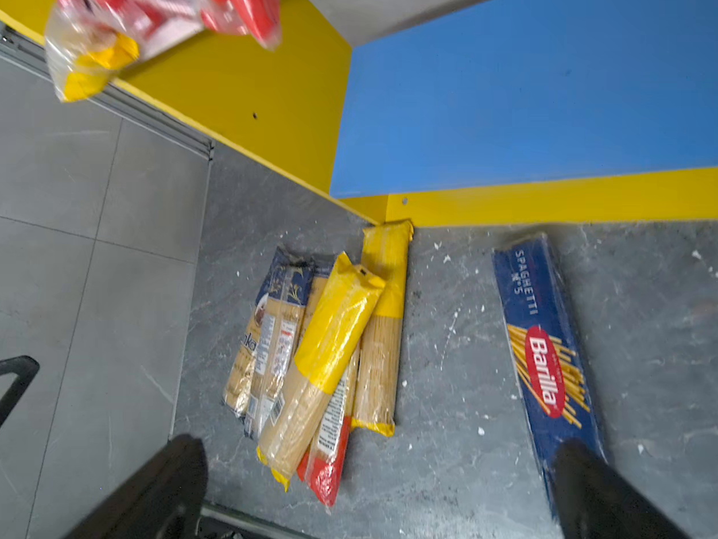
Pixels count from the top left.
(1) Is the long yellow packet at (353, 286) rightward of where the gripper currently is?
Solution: No.
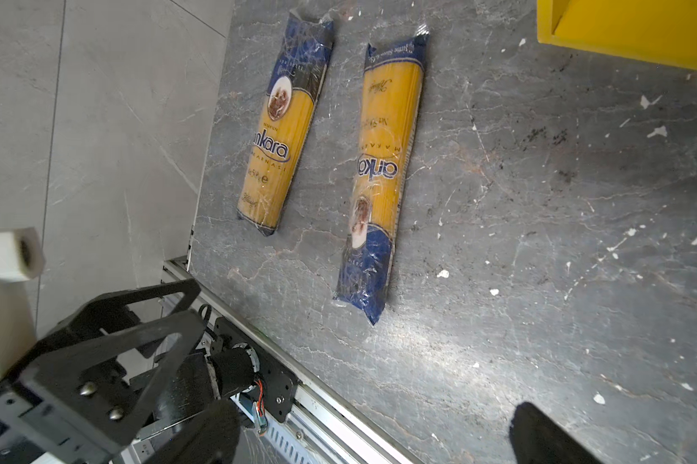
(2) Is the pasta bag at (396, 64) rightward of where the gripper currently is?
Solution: Yes.
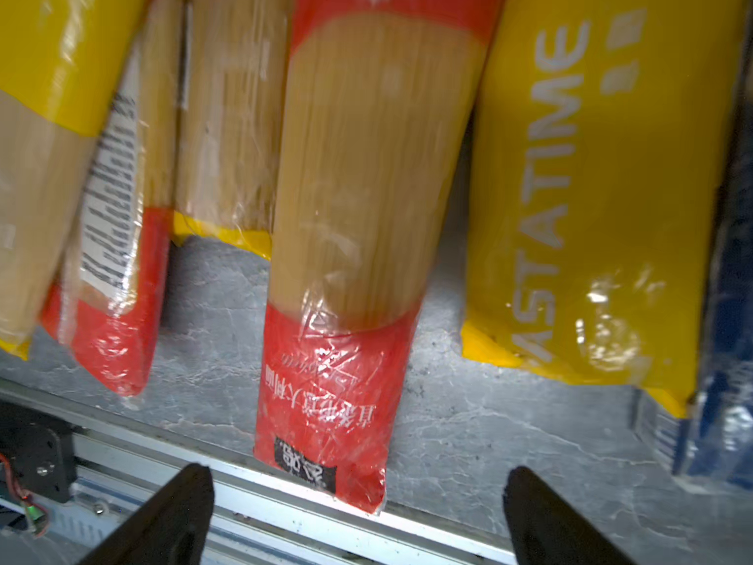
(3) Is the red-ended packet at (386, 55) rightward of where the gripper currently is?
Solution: Yes.
